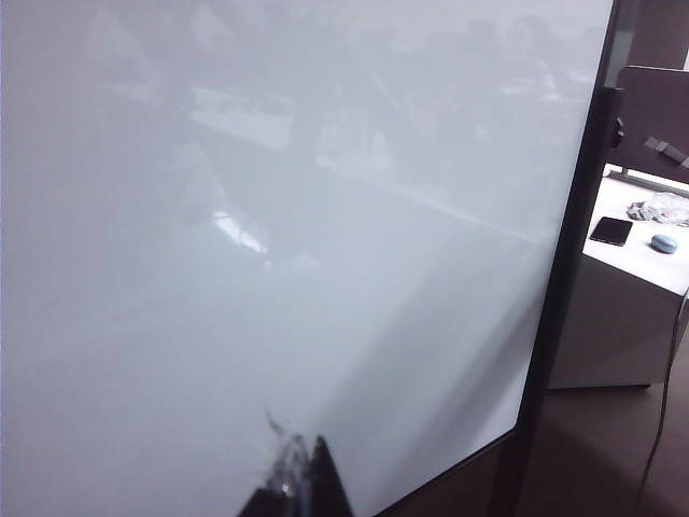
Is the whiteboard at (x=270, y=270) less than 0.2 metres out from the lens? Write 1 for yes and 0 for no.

0

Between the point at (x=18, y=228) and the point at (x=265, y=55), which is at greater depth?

the point at (x=265, y=55)

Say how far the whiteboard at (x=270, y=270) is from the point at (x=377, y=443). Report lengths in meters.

0.271 metres

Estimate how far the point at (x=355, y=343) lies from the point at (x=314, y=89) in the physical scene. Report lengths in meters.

0.227 metres

